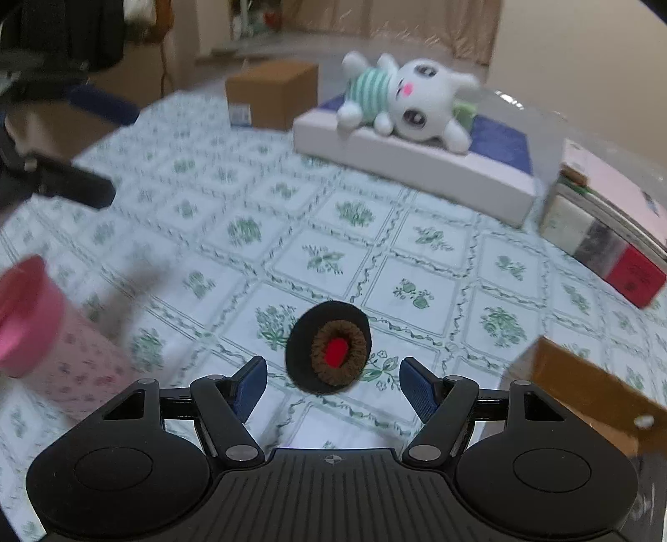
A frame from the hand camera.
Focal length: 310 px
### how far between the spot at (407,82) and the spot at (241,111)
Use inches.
12.3 inches.

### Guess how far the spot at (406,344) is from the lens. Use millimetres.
265 millimetres.

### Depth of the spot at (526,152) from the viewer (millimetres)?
405 millimetres.

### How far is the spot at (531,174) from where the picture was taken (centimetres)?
35.8 centimetres.

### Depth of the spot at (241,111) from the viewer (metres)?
0.488 metres.

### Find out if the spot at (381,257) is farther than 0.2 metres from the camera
Yep.

